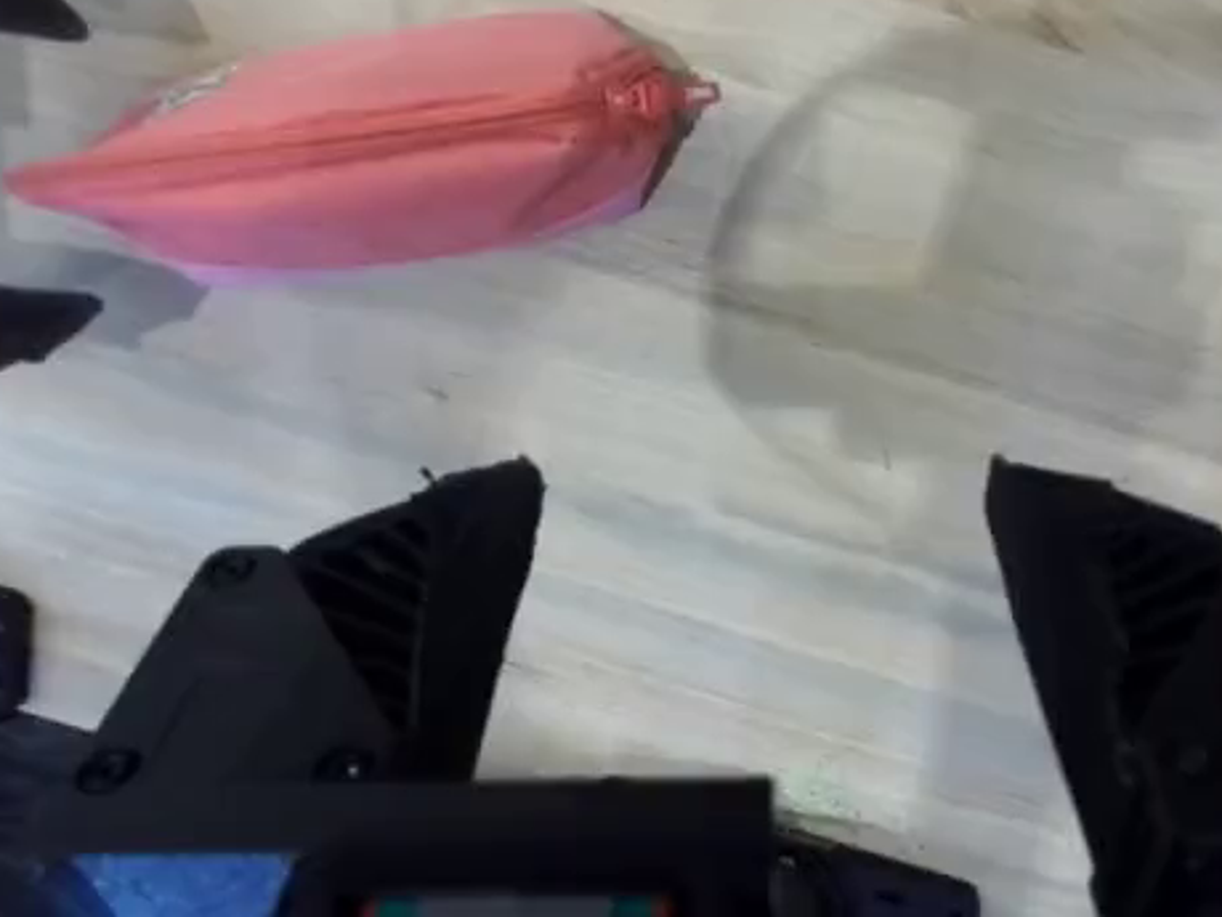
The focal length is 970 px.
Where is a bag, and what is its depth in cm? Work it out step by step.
Position in the image: (351, 142)
Endpoints: (48, 207), (715, 92)
Apparent size = sqrt((715 - 48)^2 + (207 - 92)^2) = 677 px
Real size ≈ 23.9 cm
Distance = focal length * real size / apparent size = 970 * 23.9 / 677 = 34.2 cm
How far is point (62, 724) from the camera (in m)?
0.513
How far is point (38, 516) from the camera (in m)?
0.474
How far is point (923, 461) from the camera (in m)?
0.426
